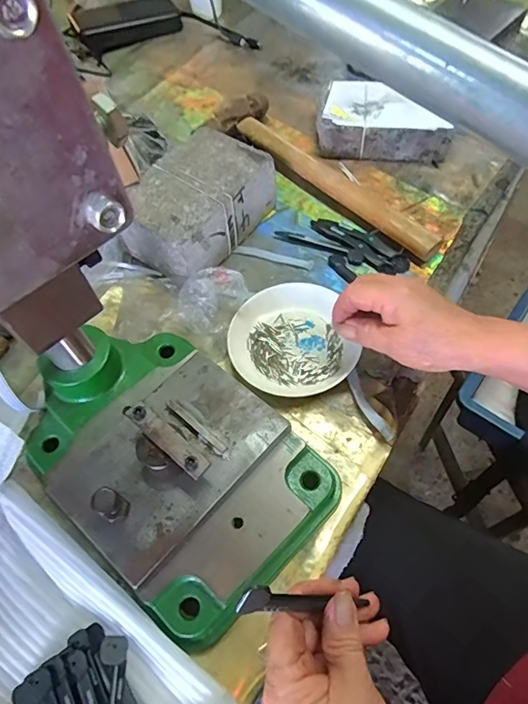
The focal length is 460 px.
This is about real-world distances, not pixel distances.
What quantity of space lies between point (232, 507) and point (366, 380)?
0.539ft

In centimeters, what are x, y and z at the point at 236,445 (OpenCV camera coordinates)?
(-1.9, 6.8, 32.8)

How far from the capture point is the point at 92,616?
31.4 cm

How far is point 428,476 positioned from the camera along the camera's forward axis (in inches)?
34.80

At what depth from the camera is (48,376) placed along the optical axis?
1.179 feet

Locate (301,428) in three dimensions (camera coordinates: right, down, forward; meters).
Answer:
(0.032, 0.066, 0.384)

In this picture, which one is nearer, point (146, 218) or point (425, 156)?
point (146, 218)

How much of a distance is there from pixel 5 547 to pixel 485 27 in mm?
793

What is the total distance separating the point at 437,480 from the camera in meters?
0.88

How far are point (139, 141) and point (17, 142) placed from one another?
455 millimetres

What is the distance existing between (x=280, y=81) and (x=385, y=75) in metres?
0.18

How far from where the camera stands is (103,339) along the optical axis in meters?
0.38

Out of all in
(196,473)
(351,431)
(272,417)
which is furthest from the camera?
(351,431)

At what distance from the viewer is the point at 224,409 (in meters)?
0.35

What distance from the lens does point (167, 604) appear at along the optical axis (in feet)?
0.96

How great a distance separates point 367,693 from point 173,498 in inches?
6.46

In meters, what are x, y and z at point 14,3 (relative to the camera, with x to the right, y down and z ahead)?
(-0.054, -0.075, 0.109)

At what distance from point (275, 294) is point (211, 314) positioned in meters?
0.07

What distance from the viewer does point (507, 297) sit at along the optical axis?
1118 millimetres

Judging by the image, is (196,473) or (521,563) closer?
(196,473)

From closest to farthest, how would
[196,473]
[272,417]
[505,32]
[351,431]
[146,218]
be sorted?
[196,473] → [272,417] → [351,431] → [146,218] → [505,32]

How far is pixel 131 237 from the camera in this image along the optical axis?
47.3cm

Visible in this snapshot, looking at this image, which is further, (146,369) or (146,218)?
(146,218)
